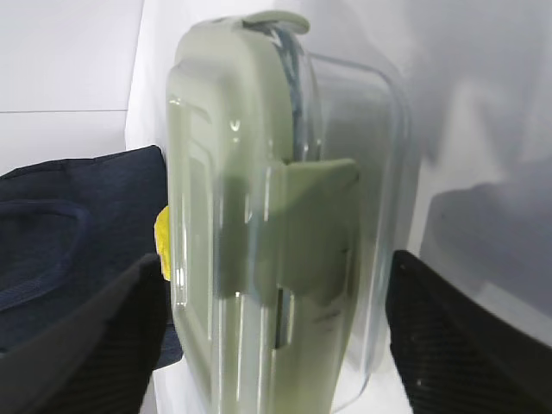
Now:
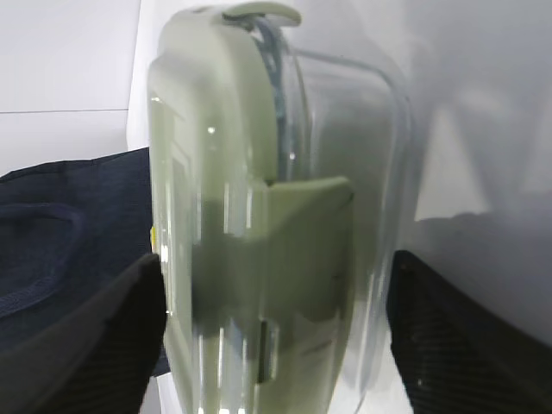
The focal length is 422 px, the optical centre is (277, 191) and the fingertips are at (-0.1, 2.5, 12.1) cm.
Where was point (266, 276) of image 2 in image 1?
[285, 244]
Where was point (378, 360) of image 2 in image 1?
[381, 345]
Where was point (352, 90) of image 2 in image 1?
[355, 88]
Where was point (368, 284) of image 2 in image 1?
[370, 274]
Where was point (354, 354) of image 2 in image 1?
[359, 338]
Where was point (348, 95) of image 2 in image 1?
[352, 93]
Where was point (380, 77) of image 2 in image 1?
[381, 77]
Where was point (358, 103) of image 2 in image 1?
[361, 100]
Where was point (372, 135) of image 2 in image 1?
[373, 129]
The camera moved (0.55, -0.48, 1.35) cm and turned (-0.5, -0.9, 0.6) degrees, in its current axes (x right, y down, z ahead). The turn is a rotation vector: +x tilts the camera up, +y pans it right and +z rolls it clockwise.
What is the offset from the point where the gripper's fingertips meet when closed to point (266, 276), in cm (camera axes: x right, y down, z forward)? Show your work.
Same point in image 1: (285, 244)
Lens distortion: small
With the camera's turn undone = (285, 244) rotated by (0.5, 0.9, -0.6) degrees = (292, 240)
Parallax in y = 240 - 276 = -36 px
Pixels from centre = 240 - 191 = 49 px
Depth = (focal length * move down - pixels from centre * move ahead) / parallax = (422 * (-0.48) - 49 * 1.35) / (-36) = (-202.56 - 66.15) / (-36) = -268.71 / (-36) = 7.5 cm
Right of the camera = (x - centre x) * depth / focal length = (266 - 277) * 7.5 / 422 = -0.2 cm
Down from the camera = (y - centre y) * depth / focal length = (276 - 191) * 7.5 / 422 = 1.5 cm
Offset = (right, down, depth) - fingertips = (-0.2, 1.5, 7.5) - (-0.1, 2.5, 12.1) = (-0.1, -1.0, -4.6) cm
Between the fingers? no
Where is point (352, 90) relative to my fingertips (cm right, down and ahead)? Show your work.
Same point in image 1: (355, 88)
Lens distortion: small
With the camera's turn undone = (355, 88) rotated by (0.5, 0.9, -0.6) degrees = (361, 83)
Parallax in x = 361 - 352 = 9 px, too small to triangulate
Depth by eye ~ 13.7 cm
Right of the camera = (x - centre x) * depth / focal length = (352 - 277) * 13.7 / 422 = 2.4 cm
Down from the camera = (y - centre y) * depth / focal length = (90 - 191) * 13.7 / 422 = -3.3 cm
Offset = (right, down, depth) - fingertips = (2.4, -3.3, 13.7) - (-0.1, 2.5, 12.1) = (2.5, -5.8, 1.6) cm
Between the fingers? no
